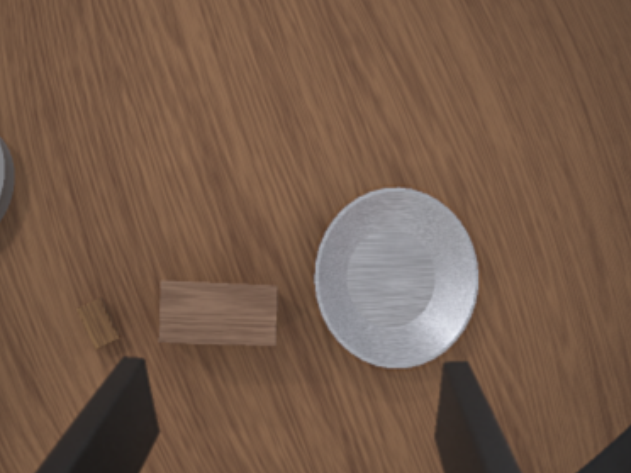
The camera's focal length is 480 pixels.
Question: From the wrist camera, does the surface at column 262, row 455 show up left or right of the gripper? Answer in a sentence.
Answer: The answer is left.

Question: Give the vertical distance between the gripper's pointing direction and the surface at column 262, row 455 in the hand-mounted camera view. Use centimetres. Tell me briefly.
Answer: 20.1 cm down.

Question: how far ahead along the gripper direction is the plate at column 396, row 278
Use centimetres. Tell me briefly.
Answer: Estimated 29.1 cm.

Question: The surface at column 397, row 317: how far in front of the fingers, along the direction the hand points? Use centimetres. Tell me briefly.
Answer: About 27.9 cm, forward only.

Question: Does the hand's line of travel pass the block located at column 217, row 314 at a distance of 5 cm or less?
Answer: Nope.

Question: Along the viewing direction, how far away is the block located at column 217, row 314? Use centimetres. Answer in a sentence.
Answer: The block located at column 217, row 314 sits about 31.3 cm away.

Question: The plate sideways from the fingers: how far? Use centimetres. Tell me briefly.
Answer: Just about 6.2 cm to the right.

